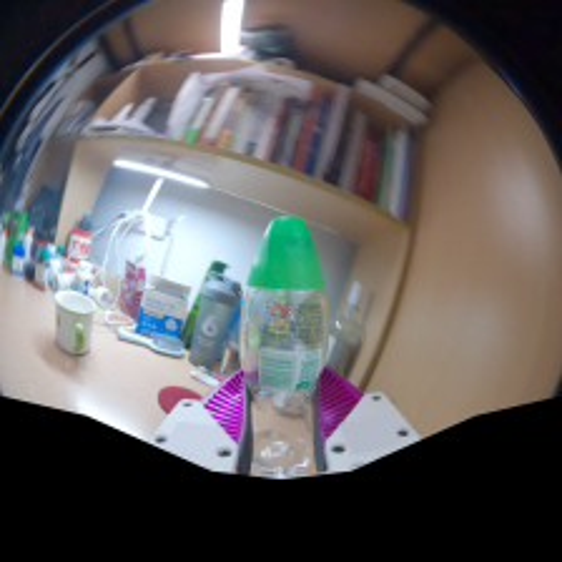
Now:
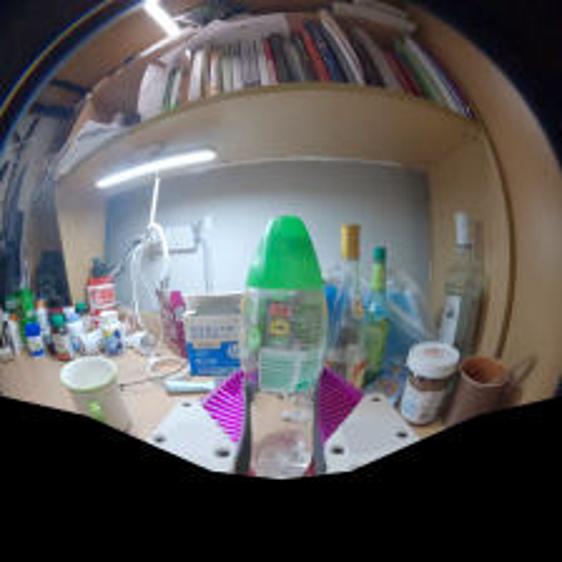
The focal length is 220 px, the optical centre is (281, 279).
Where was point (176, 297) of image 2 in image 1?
[141, 271]
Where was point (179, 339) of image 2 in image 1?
[132, 303]
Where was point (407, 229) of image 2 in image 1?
[328, 281]
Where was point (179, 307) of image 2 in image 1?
[141, 279]
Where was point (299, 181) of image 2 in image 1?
[259, 218]
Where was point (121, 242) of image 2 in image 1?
[108, 209]
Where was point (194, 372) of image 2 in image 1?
[138, 330]
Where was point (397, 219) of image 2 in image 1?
[323, 271]
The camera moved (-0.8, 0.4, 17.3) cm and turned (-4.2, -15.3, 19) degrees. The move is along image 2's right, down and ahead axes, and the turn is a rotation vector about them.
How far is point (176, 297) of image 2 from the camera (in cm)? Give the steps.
Same point in image 1: (141, 271)
Lens distortion: too large to triangulate
Depth ≈ 42.4 cm
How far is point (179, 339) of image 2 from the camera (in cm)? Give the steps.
Same point in image 1: (132, 303)
Lens distortion: too large to triangulate
Depth ≈ 42.9 cm
